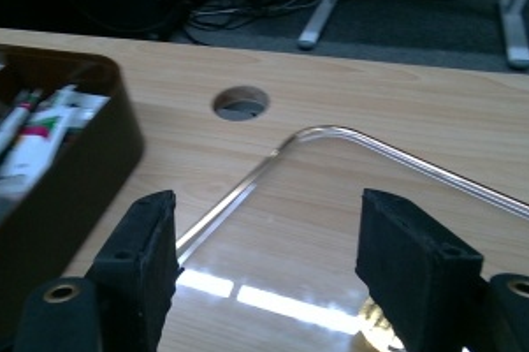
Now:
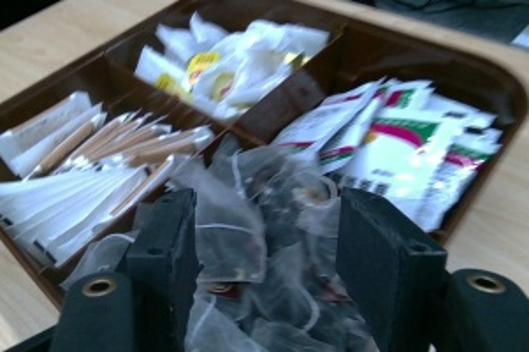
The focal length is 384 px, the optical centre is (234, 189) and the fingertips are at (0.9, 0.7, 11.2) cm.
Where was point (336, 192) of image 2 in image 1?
out of view
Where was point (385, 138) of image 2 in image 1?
[28, 137]
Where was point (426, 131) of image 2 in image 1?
[51, 123]
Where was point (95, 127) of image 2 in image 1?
out of view
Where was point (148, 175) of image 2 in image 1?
out of view
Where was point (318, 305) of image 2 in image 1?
out of view
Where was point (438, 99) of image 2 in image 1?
[75, 96]
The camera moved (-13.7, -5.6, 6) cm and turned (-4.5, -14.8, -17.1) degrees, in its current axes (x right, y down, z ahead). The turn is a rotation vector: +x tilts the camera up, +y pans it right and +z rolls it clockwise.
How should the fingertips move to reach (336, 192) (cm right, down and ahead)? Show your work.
Match in image 1: out of view, so can't triangulate
Depth ~ 18.5 cm
Right of the camera = (x - centre x) * depth / focal length = (336 - 234) * 18.5 / 384 = 4.9 cm
Down from the camera = (y - centre y) * depth / focal length = (192 - 189) * 18.5 / 384 = 0.1 cm
Offset = (right, down, depth) - fingertips = (4.9, 0.1, 18.5) - (0.9, 0.7, 11.2) = (4.0, -0.6, 7.3) cm
Would closing now pinch that exact spot? no
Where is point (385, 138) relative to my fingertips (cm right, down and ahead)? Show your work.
Match in image 1: (28, 137)
Lens distortion: small
Corrected for the turn = (28, 137) rotated by (4.5, 14.8, 17.1) degrees = (165, 72)
Disparity in x = 165 - 385 = -220 px
Pixels from centre = 165 - 234 = -69 px
Depth = (focal length * move right - pixels from centre * move ahead) / disparity = (384 * (-13.7) - (-69) * 6) / (-220) = (-5260.8 - (-414)) / (-220) = -4846.8 / (-220) = 22.0 cm
Right of the camera = (x - centre x) * depth / focal length = (385 - 234) * 22.0 / 384 = 8.7 cm
Down from the camera = (y - centre y) * depth / focal length = (138 - 189) * 22.0 / 384 = -2.9 cm
Offset = (right, down, depth) - fingertips = (8.7, -2.9, 22.0) - (0.9, 0.7, 11.2) = (7.8, -3.6, 10.8) cm
Would closing now pinch that exact spot? no
